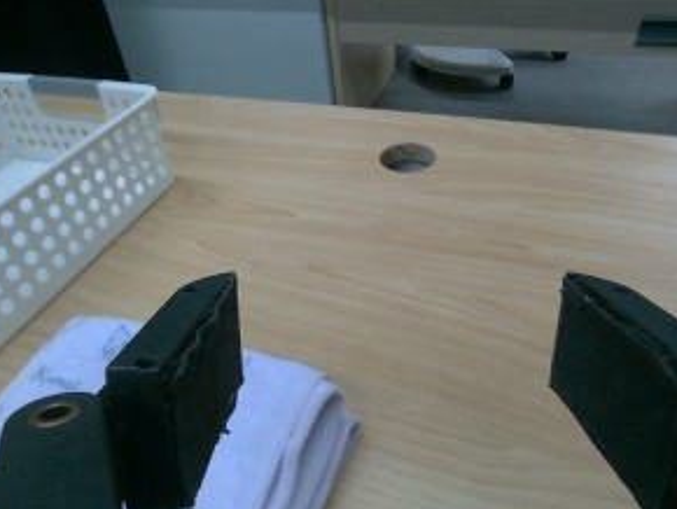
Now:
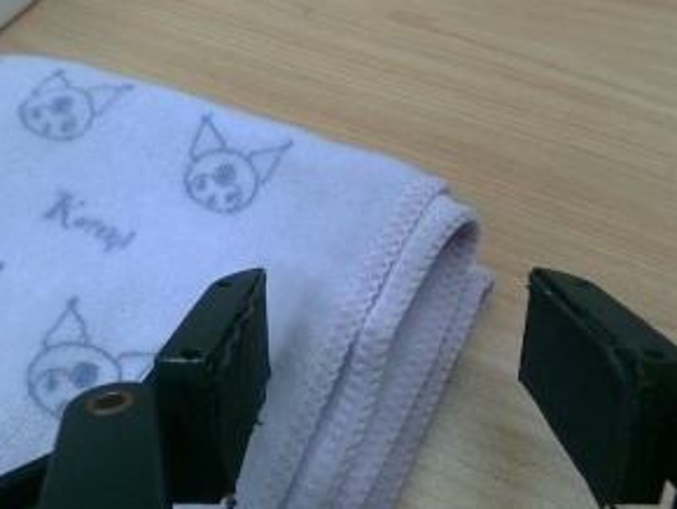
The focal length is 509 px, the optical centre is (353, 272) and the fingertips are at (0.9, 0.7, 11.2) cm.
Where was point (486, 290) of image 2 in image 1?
[355, 427]
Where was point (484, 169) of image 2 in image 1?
[359, 358]
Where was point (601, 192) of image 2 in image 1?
[422, 366]
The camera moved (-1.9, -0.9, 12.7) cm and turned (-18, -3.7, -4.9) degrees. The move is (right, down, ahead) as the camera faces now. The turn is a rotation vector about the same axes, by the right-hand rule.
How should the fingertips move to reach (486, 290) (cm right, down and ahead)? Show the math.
In image 1: (355, 427)
Lens distortion: small
Without the rotation = (355, 427) rotated by (18, 3.7, 4.9) degrees = (381, 264)
Shift in x = 381 - 486 = -105 px
Pixels from centre = 381 - 353 = 28 px
Depth = (focal length * move right - pixels from centre * move ahead) / shift = (509 * (-1.9) - 28 * 12.7) / (-105) = (-967.1 - 355.6) / (-105) = -1322.7 / (-105) = 12.6 cm
Right of the camera = (x - centre x) * depth / focal length = (486 - 353) * 12.6 / 509 = 3.3 cm
Down from the camera = (y - centre y) * depth / focal length = (290 - 272) * 12.6 / 509 = 0.4 cm
Offset = (right, down, depth) - fingertips = (3.3, 0.4, 12.6) - (0.9, 0.7, 11.2) = (2.4, -0.3, 1.4) cm
Would the fingertips close on that exact spot? maybe
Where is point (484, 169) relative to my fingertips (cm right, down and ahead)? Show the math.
In image 1: (359, 358)
Lens distortion: small
Without the rotation = (359, 358) rotated by (18, 3.7, 4.9) degrees = (392, 199)
Shift in x = 392 - 484 = -92 px
Pixels from centre = 392 - 353 = 39 px
Depth = (focal length * move right - pixels from centre * move ahead) / shift = (509 * (-1.9) - 39 * 12.7) / (-92) = (-967.1 - 495.3) / (-92) = -1462.4 / (-92) = 15.9 cm
Right of the camera = (x - centre x) * depth / focal length = (484 - 353) * 15.9 / 509 = 4.1 cm
Down from the camera = (y - centre y) * depth / focal length = (169 - 272) * 15.9 / 509 = -3.2 cm
Offset = (right, down, depth) - fingertips = (4.1, -3.2, 15.9) - (0.9, 0.7, 11.2) = (3.2, -3.9, 4.7) cm
Would the fingertips close on that exact spot? no
